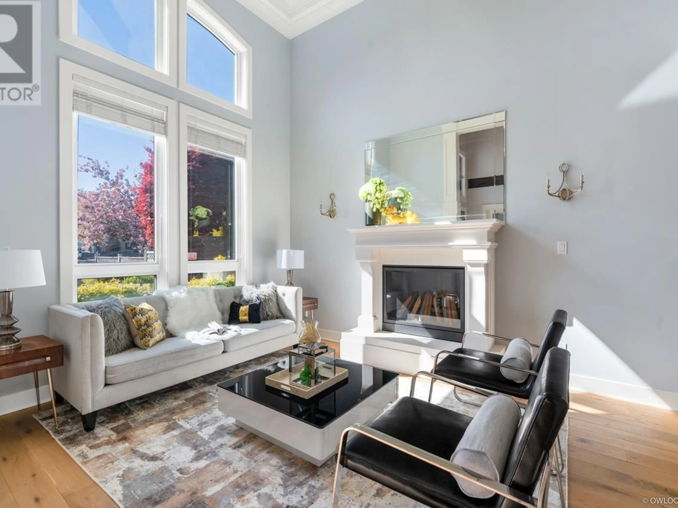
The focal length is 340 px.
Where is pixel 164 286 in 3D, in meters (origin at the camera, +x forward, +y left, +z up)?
(3.59, 1.87, -0.35)

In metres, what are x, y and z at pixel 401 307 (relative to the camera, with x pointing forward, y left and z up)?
(3.90, -0.72, -0.62)

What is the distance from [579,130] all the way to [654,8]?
3.28 ft

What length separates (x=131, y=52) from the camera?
338cm

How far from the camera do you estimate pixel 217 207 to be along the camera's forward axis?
4.19 m

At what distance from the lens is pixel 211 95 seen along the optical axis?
4.04 m

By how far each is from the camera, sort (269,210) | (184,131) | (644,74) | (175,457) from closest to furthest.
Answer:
(175,457)
(644,74)
(184,131)
(269,210)

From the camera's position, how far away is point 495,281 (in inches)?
135

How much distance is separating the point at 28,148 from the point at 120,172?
0.73 m

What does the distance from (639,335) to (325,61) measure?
15.4ft

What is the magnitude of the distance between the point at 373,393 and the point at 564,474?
3.63ft

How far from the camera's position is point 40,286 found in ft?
8.54

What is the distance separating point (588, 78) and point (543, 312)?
213cm

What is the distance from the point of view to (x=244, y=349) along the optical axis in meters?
3.28

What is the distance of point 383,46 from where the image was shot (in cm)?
418

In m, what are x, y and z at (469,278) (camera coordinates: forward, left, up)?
(3.30, -1.27, -0.24)

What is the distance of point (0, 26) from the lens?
8.51 feet

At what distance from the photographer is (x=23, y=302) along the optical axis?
262 cm

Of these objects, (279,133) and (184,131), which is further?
(279,133)

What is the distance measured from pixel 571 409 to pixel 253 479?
8.11ft

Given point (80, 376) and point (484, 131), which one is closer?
point (80, 376)

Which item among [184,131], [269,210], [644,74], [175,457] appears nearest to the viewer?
[175,457]

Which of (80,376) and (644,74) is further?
(644,74)
